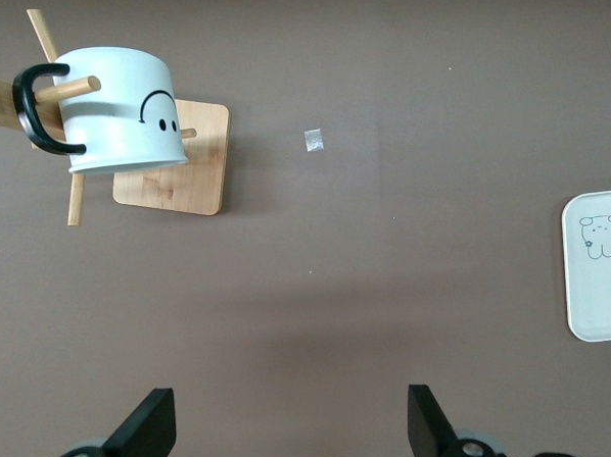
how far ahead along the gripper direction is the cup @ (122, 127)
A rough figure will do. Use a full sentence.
Along the gripper's pointing direction, the cup @ (122, 127) lies ahead of the fingertips by 15 cm.
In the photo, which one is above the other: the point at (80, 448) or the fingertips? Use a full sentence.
In the photo, the fingertips are above the point at (80, 448).
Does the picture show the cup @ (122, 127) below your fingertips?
No.
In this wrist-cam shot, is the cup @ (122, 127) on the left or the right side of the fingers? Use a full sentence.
Relative to the end effector, the cup @ (122, 127) falls on the left.
